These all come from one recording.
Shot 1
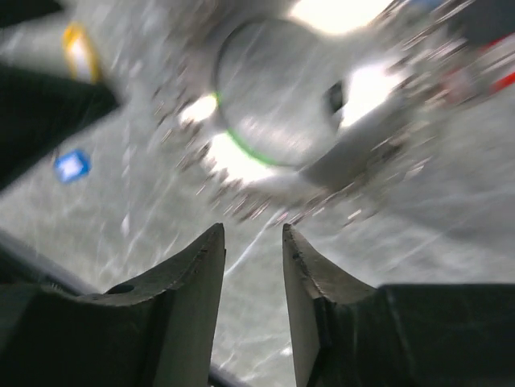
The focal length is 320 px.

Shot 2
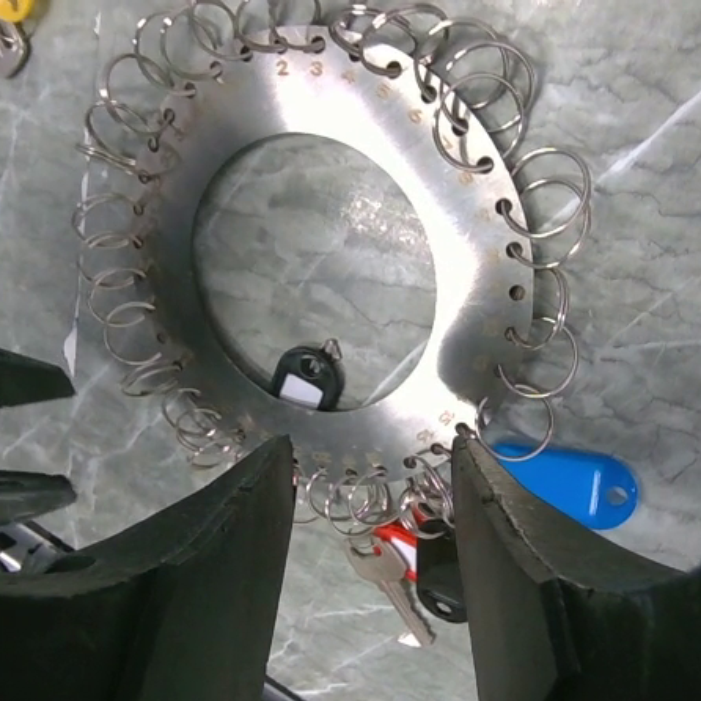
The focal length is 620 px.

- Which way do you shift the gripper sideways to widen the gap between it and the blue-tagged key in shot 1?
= right
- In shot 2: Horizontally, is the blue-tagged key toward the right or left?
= right
